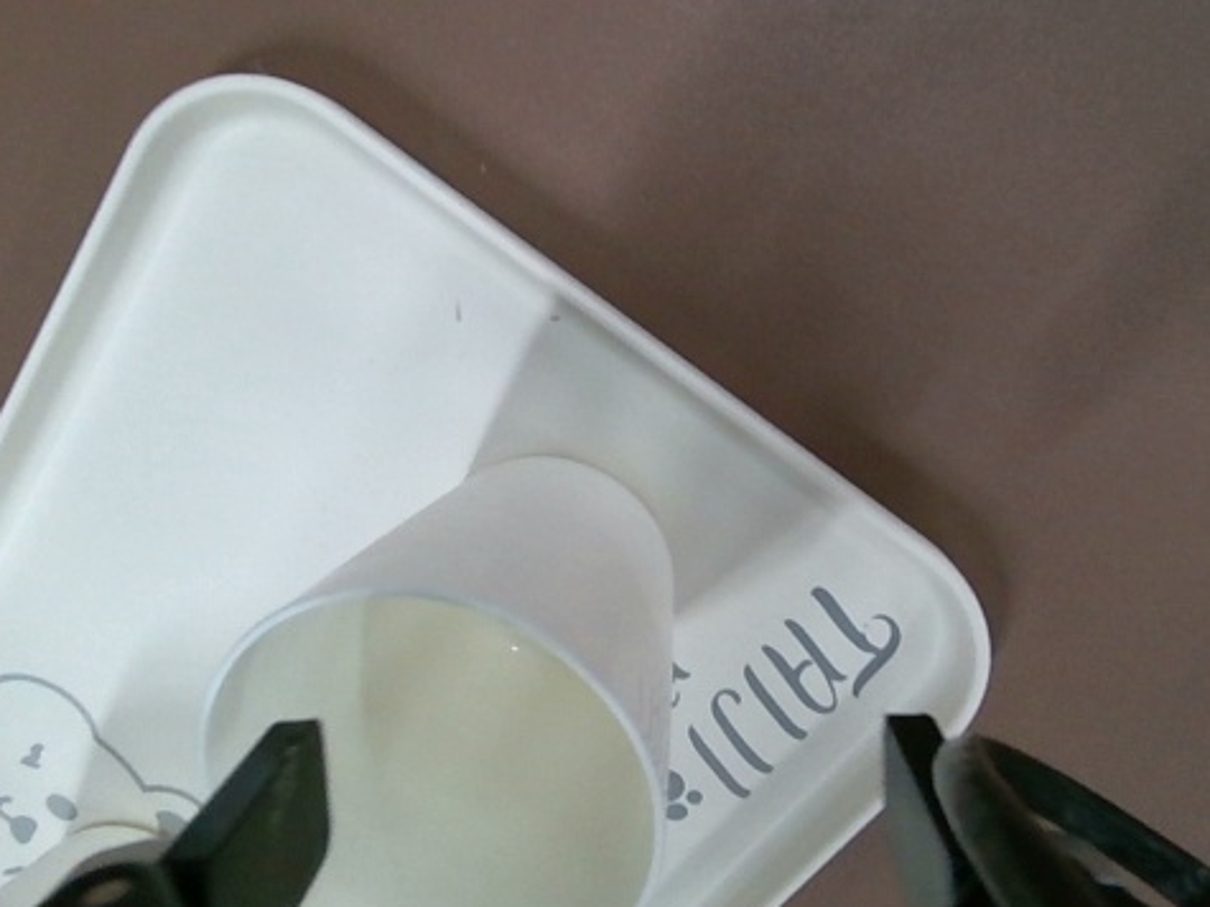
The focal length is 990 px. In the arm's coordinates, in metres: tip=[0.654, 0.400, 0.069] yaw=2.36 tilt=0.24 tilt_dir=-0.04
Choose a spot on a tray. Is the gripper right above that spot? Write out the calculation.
Tray: pixel (291, 335)
Where the gripper would land: (653, 600)
Error right in the picture ≈ -0.087 m
Error up in the picture ≈ 0.051 m
Picture right, in the arm's axes = (cos(yaw), sin(yaw)) = (cos(2.36), sin(2.36)) = (-0.710, 0.704)
Picture up, in the arm's axes = (-sin(yaw), cos(yaw)) = (-0.704, -0.710)
Move = error right * picture right + error up * picture up = -0.087 * (-0.710, 0.704) + 0.051 * (-0.704, -0.710) = (0.026, -0.097) m
Target = tip + move = (0.654, 0.400) + (0.026, -0.097) = (0.680, 0.303) m
Distance to move = sqrt(0.026^2 + (-0.097)^2) = 0.100 m
Lined up (within 0.02 m)? 0.100 >= 0.02, so no
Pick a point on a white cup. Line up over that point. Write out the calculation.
White cup: pixel (485, 663)
Where the gripper would land: (653, 600)
Error right in the picture ≈ -0.040 m
Error up in the picture ≈ -0.022 m
Picture right, in the arm's axes = (cos(yaw), sin(yaw)) = (cos(2.36), sin(2.36)) = (-0.710, 0.704)
Picture up, in the arm's axes = (-sin(yaw), cos(yaw)) = (-0.704, -0.710)
Move = error right * picture right + error up * picture up = -0.040 * (-0.710, 0.704) + (-0.022) * (-0.704, -0.710) = (0.044, -0.013) m
Target = tip + move = (0.654, 0.400) + (0.044, -0.013) = (0.698, 0.387) m
Distance to move = sqrt(0.044^2 + (-0.013)^2) = 0.046 m
Lined up to begin with (within 0.02 m)? 0.046 >= 0.02, so no
